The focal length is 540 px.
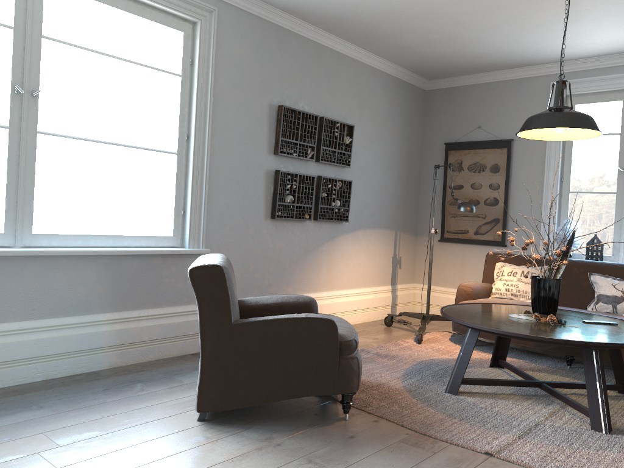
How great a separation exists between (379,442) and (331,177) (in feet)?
9.91

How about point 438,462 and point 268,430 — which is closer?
point 438,462

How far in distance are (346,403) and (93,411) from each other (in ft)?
4.24

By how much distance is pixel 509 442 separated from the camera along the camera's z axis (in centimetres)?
262

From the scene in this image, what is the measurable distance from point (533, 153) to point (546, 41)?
118cm

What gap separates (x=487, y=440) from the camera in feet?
8.64

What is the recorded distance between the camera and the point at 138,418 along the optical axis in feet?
8.80

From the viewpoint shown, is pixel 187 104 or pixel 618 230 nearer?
pixel 187 104

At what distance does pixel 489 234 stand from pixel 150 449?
4.43 meters

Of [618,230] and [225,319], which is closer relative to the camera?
[225,319]

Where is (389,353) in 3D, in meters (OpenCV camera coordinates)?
(0.59, 0.94, 4.14)

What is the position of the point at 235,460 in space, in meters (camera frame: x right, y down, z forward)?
(-0.32, 0.97, 2.29)

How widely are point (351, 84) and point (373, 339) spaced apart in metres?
2.47

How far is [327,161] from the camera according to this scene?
5055 mm

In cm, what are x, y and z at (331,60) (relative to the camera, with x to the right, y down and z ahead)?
(19, -160, 508)

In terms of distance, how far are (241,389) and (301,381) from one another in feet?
1.00

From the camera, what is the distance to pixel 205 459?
2.28 m

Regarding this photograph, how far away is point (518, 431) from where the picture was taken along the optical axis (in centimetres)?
275

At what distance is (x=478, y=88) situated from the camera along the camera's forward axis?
5.98 metres

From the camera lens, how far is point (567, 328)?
318 cm

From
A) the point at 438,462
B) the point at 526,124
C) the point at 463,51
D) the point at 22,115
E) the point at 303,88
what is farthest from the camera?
the point at 463,51

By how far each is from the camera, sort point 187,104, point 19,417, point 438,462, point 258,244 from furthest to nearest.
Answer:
point 258,244 → point 187,104 → point 19,417 → point 438,462

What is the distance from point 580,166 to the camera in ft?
17.4
